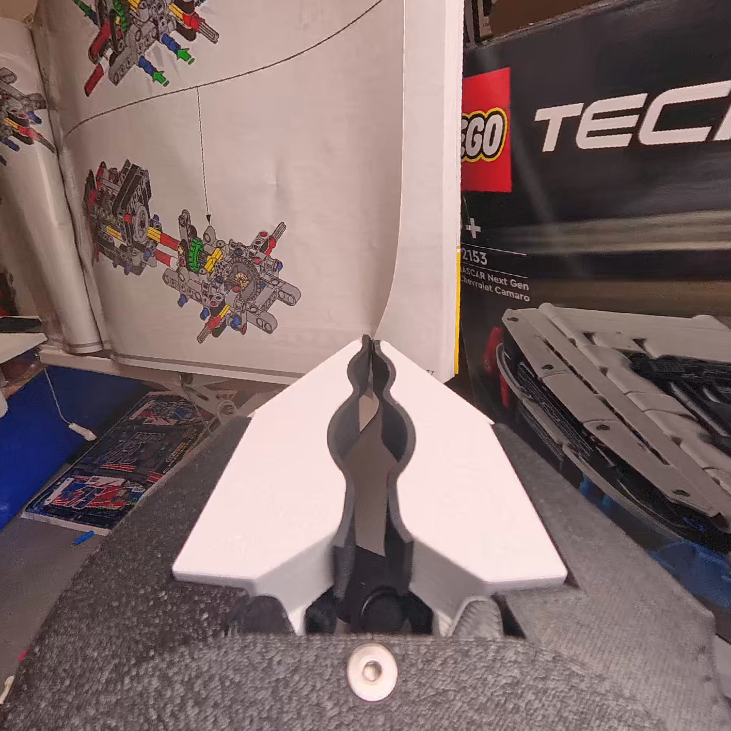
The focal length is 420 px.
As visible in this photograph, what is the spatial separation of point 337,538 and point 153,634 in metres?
0.029

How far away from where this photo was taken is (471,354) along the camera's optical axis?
24.0cm

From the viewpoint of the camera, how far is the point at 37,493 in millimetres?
479

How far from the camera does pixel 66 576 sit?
36.2 centimetres

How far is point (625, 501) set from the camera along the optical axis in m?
0.198

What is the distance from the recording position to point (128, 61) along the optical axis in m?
0.212

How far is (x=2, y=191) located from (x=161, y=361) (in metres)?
0.180

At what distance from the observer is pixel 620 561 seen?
6.4 centimetres

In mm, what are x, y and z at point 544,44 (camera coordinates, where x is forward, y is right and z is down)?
(136, 57, -102)

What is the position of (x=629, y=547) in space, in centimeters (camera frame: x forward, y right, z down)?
(6.6, 4.3, 3.0)

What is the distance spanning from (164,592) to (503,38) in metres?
0.185

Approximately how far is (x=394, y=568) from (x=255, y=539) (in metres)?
0.229

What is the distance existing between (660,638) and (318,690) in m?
0.046

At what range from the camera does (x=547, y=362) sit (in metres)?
0.193

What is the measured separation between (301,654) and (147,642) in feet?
0.072

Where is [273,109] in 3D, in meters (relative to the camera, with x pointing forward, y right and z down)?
(0.178, -0.038, -0.105)

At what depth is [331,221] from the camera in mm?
175

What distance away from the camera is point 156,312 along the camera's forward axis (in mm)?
238
